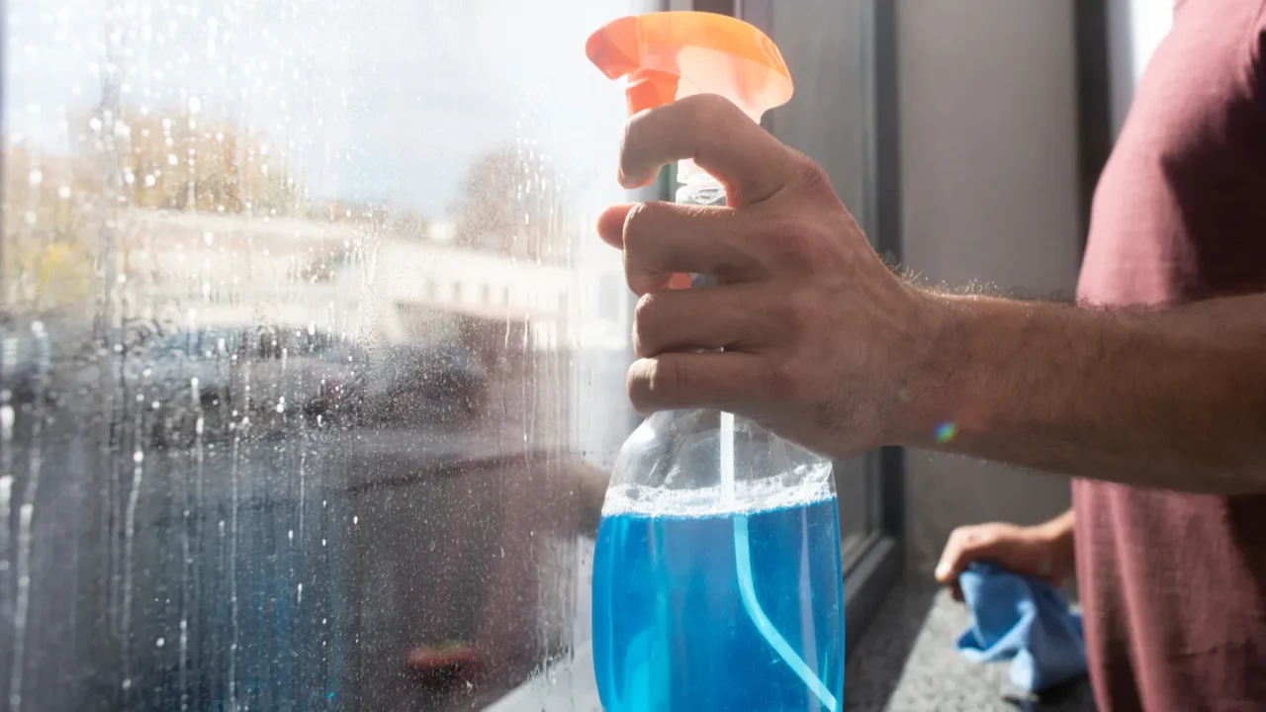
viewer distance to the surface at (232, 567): 25.4 cm
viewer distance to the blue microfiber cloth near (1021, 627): 68.2 cm
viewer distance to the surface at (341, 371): 29.1 cm
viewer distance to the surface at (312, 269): 27.8 cm
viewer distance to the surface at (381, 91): 30.7 cm
